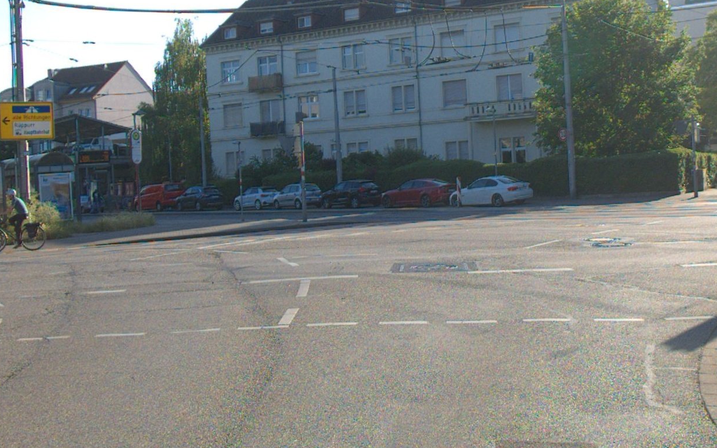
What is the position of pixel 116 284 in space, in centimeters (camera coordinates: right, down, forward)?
(-349, 83, 1392)

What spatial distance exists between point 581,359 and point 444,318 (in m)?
2.19

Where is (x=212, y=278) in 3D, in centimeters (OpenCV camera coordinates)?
(-214, 76, 1405)

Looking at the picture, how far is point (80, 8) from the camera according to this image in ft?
106

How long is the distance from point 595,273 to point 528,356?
5.40 metres

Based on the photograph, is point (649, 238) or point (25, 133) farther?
point (25, 133)

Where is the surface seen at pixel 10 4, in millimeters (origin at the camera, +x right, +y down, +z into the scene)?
(-11863, -7148, 32590)

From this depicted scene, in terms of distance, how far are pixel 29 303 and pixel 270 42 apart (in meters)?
67.5

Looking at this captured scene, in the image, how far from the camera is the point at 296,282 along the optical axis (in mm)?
12784

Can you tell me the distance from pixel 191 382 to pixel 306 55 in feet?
233

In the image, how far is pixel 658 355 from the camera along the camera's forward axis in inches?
294

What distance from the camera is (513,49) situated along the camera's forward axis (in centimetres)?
6715

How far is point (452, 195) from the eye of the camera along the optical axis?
46879mm

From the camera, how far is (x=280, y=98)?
257ft

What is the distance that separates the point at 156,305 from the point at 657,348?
613 cm

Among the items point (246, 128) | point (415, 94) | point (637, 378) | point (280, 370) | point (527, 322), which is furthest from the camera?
point (246, 128)

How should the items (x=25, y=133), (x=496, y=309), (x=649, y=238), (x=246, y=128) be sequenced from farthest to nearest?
(x=246, y=128)
(x=25, y=133)
(x=649, y=238)
(x=496, y=309)

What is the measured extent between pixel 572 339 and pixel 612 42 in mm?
41544

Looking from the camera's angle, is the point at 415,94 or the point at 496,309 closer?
the point at 496,309

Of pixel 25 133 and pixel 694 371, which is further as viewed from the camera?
pixel 25 133

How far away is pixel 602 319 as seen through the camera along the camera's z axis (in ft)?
30.3

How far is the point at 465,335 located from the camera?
28.4ft

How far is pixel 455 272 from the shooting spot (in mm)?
13210
